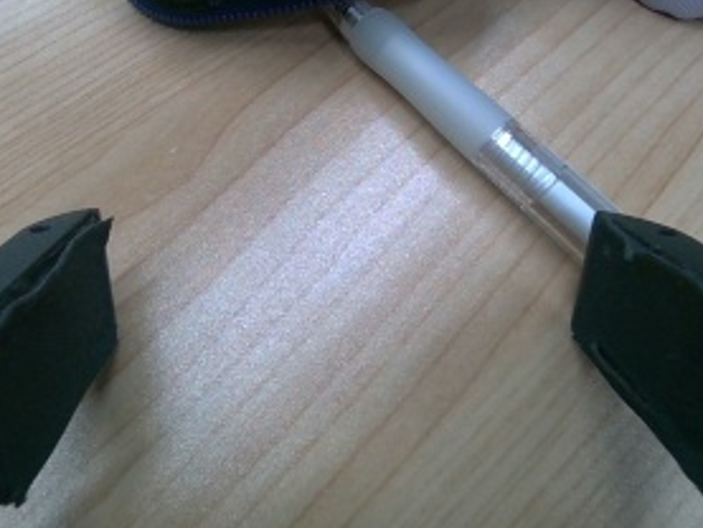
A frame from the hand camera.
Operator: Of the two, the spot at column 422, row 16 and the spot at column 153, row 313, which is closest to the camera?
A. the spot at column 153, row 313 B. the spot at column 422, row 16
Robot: A
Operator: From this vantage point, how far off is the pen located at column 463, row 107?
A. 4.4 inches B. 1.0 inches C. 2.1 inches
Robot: A
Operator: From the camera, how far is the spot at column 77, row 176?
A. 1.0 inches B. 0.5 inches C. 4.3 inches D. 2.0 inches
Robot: C
